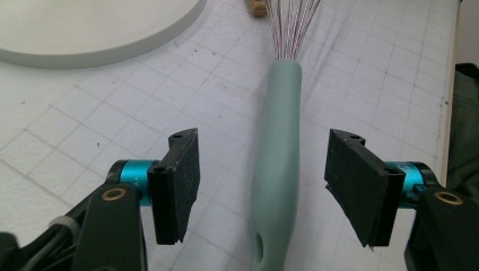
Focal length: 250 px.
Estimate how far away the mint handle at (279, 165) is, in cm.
13.1
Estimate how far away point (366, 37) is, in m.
0.218
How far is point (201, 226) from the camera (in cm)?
12.9
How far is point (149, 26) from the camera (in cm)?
18.2
